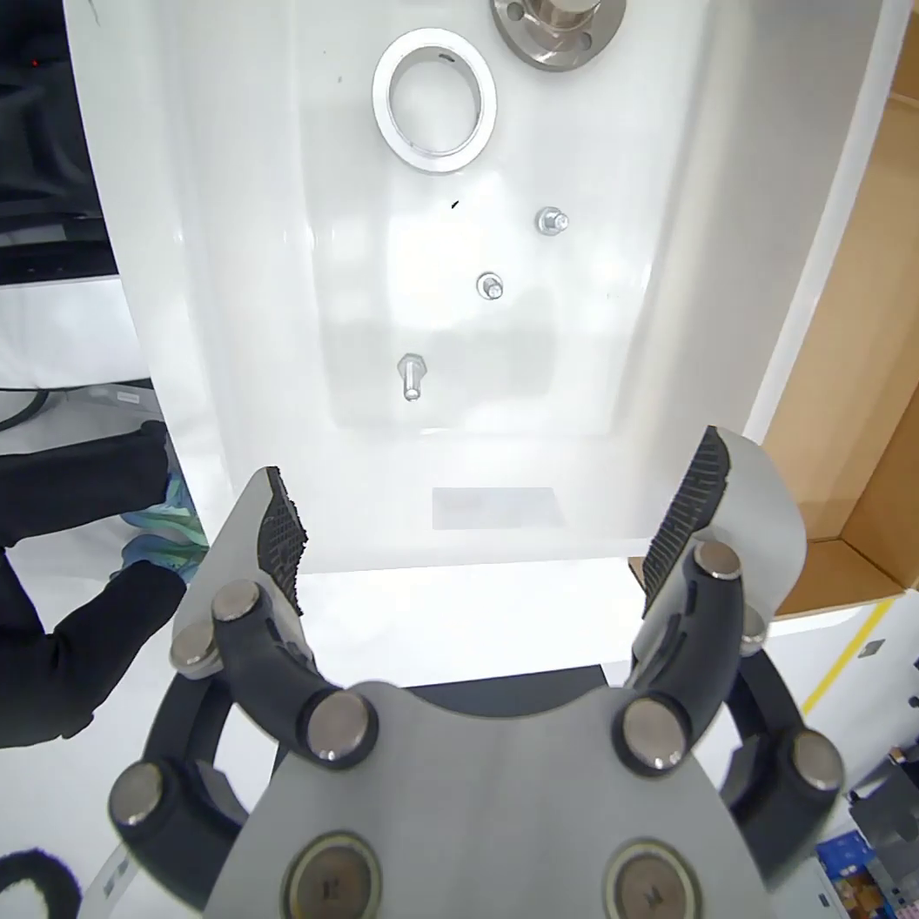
How wide is the washer seen at 419,46 where the fingers would close on it? ~4.9 cm
